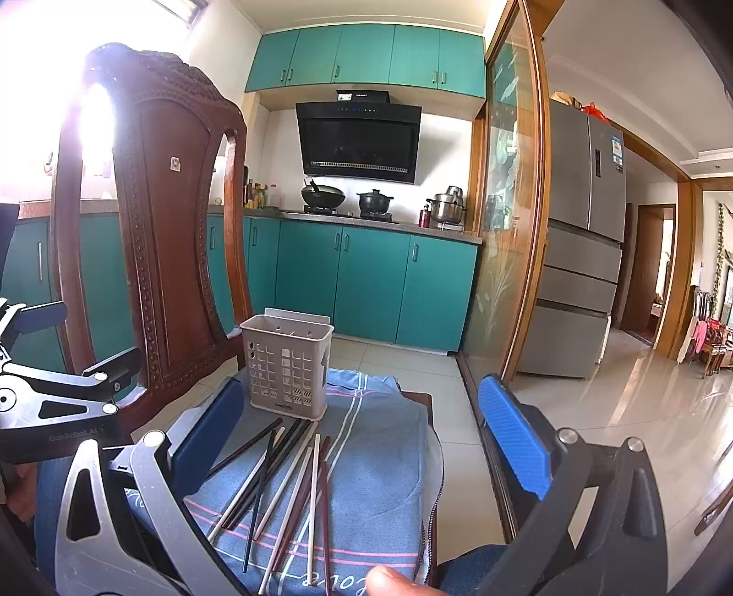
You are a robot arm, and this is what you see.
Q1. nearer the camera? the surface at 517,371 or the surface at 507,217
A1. surface at 507,217

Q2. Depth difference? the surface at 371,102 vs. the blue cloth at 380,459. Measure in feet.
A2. 4.0

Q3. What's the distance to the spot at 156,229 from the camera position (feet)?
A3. 1.0

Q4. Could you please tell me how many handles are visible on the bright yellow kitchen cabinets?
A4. The cabinets are teal, not yellow.

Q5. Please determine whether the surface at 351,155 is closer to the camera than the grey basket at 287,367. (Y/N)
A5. N

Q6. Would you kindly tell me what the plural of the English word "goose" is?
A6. The plural of "goose" is "geese".

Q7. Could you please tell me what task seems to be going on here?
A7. Sorting chopsticks into a holder

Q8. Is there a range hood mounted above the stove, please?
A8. Yes, a black range hood is mounted above the stove.

